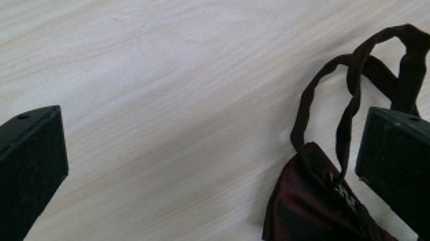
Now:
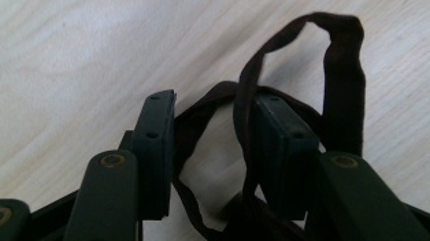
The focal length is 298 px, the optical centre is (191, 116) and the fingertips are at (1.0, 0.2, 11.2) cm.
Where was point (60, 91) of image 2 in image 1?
[190, 51]
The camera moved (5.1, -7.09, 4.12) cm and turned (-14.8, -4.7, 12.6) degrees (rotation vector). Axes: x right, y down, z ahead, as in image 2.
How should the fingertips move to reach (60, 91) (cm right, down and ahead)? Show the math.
Match in image 1: (190, 51)
Lens distortion: small
Corrected for the turn = (190, 51) rotated by (14.8, 4.7, -12.6) degrees = (191, -37)
Shift in x = 191 - 60 = 131 px
Pixels from centre = 191 - 191 = 0 px
Depth = (focal length * move right - pixels from centre * move ahead) / shift = (298 * 5.1 - 0 * 4.12) / 131 = (1519.8 - 0) / 131 = 1519.8 / 131 = 11.6 cm
Right of the camera = (x - centre x) * depth / focal length = (60 - 191) * 11.6 / 298 = -5.1 cm
Down from the camera = (y - centre y) * depth / focal length = (91 - 116) * 11.6 / 298 = -1.0 cm
From the fingertips = (right, down, depth) - fingertips = (-5.1, -1.0, 11.6) - (1.0, 0.2, 11.2) = (-6.1, -1.2, 0.4) cm
Between the fingers? no
